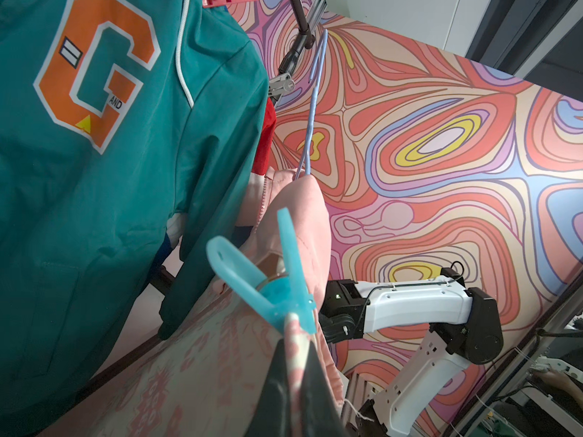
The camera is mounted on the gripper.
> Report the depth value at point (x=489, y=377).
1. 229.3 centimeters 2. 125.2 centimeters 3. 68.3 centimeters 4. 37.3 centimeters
3. 68.3 centimeters
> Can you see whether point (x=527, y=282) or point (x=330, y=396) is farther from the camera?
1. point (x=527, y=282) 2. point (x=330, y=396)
1. point (x=527, y=282)
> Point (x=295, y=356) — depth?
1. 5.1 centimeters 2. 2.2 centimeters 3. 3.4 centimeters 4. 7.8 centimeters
4. 7.8 centimeters
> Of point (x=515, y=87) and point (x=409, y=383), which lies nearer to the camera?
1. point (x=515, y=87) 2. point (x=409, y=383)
2. point (x=409, y=383)
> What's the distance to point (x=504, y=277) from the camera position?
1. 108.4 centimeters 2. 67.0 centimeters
2. 67.0 centimeters
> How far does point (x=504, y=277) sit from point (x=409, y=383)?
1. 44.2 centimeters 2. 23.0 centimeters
1. 44.2 centimeters
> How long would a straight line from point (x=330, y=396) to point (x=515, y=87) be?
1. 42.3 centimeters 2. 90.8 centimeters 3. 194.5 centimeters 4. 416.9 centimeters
2. 90.8 centimeters
